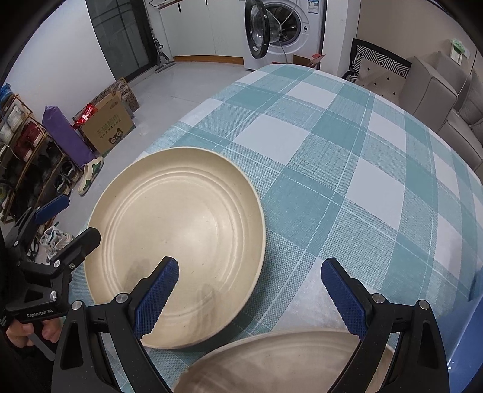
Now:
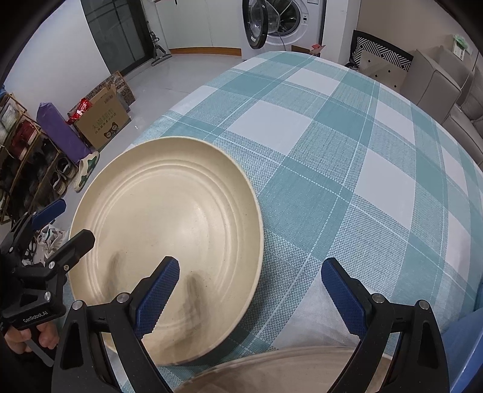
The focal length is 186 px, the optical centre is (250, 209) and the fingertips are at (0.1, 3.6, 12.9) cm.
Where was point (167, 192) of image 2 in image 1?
[178, 196]
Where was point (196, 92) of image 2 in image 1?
[203, 104]
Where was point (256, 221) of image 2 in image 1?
[259, 221]
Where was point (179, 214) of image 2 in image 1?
[189, 215]
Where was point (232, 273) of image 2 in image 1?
[238, 266]
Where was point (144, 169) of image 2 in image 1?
[157, 175]
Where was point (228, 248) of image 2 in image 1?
[235, 244]
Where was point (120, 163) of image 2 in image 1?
[136, 169]
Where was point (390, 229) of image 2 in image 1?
[379, 229]
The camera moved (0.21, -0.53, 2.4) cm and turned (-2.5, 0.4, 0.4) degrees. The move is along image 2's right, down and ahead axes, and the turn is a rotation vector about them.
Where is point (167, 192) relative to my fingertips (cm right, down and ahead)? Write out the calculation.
Same point in image 1: (178, 196)
Lens distortion: too large to triangulate
Depth by eye ≈ 15.8 cm
Right of the camera ≈ -7.6 cm
Down from the camera ≈ -1.5 cm
Offset = (right, down, depth) - fingertips = (-7.6, -1.5, 15.8) - (0.1, 3.6, 12.9) = (-7.7, -5.1, 2.9) cm
Between the fingers? no
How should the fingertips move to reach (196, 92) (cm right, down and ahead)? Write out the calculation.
Same point in image 1: (203, 104)
Lens distortion: too large to triangulate
Depth by eye ≈ 24.0 cm
Right of the camera ≈ -8.5 cm
Down from the camera ≈ -18.4 cm
Offset = (right, down, depth) - fingertips = (-8.5, -18.4, 24.0) - (0.1, 3.6, 12.9) = (-8.6, -22.0, 11.1) cm
Between the fingers? no
